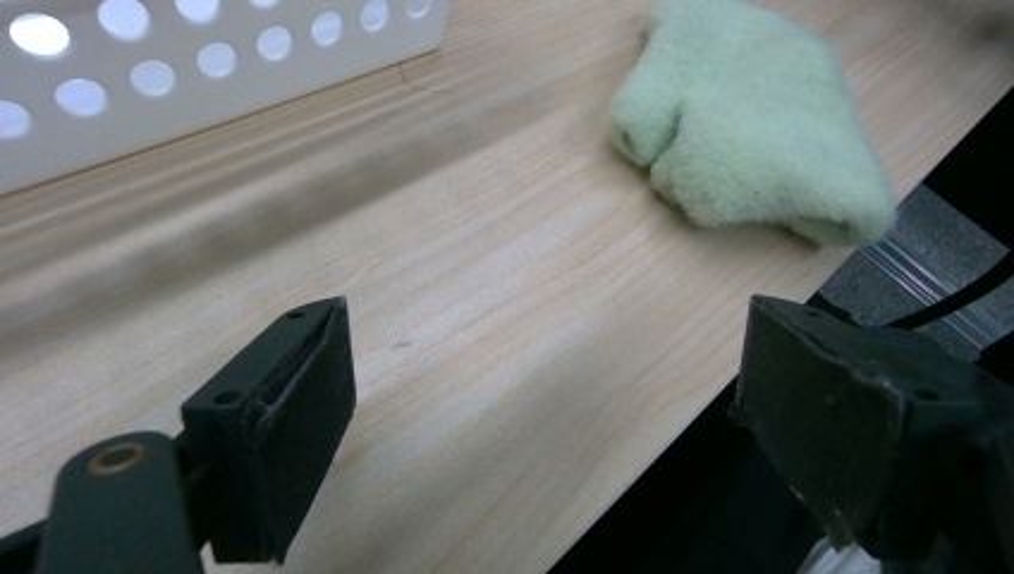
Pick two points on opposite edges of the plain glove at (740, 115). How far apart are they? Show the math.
Actual size ≈ 7.9 cm
Opposite edges: (615, 97), (863, 133)
Size in pixels = √((863 − 615)² + (133 − 97)²) = 251 px
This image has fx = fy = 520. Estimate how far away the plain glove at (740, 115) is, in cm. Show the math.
Depth = focal length × actual size ÷ size in pixels = 520 × 7.9 ÷ 251 = 16.4 cm
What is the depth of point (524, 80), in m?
0.18
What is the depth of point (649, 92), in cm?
15.8
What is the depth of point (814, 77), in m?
0.17
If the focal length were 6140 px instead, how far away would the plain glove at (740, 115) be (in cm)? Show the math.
Depth = focal length × actual size ÷ size in pixels = 6140 × 7.9 ÷ 251 = 193.3 cm
